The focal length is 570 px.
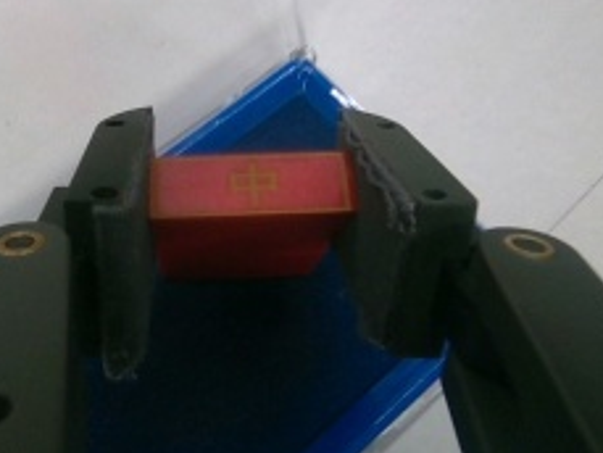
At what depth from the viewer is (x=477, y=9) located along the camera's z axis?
192mm

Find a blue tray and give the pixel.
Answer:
[267, 422]

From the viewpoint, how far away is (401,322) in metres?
0.091

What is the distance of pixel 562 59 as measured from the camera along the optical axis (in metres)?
0.189

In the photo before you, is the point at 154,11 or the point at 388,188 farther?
the point at 154,11

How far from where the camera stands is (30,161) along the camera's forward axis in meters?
0.152

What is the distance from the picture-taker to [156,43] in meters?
0.171

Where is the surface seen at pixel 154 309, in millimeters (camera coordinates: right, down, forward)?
(-34, 19, 130)

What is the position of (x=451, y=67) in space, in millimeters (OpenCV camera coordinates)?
(45, -49, 183)

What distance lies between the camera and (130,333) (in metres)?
0.083

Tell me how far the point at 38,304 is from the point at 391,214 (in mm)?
52

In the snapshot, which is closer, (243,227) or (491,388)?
(491,388)

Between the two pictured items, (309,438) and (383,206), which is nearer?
(383,206)

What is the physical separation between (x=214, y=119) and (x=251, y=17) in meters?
0.053

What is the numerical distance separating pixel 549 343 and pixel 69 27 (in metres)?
0.161

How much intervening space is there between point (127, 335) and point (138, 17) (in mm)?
125

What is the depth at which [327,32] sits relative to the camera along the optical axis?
0.594 feet

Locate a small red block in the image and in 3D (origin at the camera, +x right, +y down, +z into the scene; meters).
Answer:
[248, 212], at (-0.009, -0.003, 0.099)

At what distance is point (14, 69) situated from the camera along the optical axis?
16.1 centimetres
